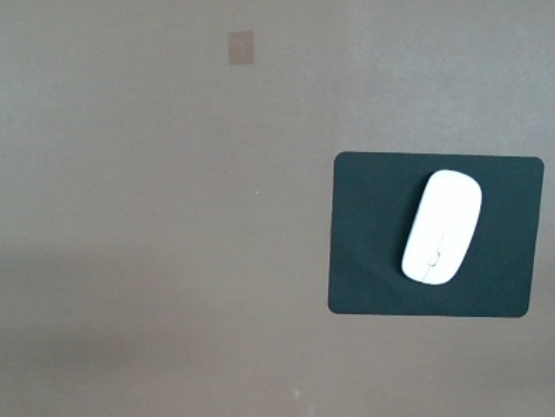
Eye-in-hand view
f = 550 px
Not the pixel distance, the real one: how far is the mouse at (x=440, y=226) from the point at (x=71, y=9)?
40.5 cm
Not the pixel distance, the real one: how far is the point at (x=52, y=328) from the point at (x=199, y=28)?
33.2 cm
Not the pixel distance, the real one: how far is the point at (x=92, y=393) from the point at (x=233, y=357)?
15.4 cm
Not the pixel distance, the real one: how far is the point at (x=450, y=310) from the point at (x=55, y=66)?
45.9 cm
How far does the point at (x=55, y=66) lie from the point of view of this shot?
52.5 cm
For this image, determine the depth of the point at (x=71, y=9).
52.3 cm
